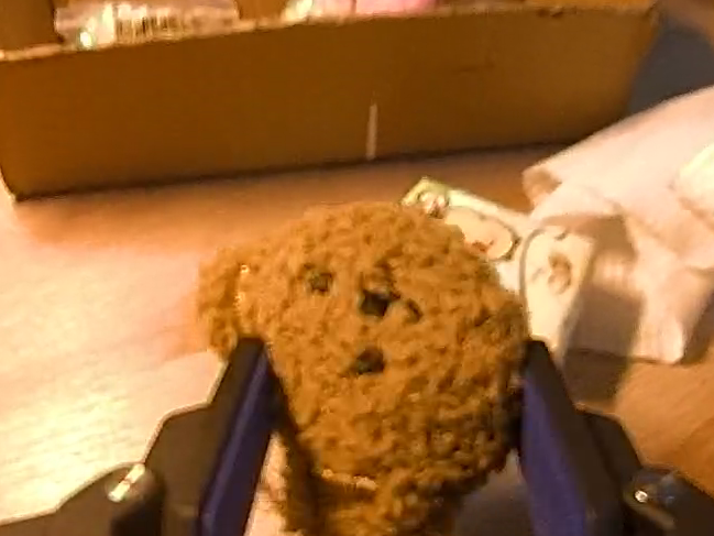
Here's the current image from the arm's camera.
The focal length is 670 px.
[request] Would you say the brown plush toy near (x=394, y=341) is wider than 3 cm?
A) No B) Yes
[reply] B) Yes
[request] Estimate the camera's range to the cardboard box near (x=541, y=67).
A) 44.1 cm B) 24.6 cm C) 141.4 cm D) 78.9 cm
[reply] B) 24.6 cm
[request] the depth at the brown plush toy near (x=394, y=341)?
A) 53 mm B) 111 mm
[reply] B) 111 mm
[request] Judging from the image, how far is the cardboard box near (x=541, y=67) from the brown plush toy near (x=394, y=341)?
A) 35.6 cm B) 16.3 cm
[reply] B) 16.3 cm
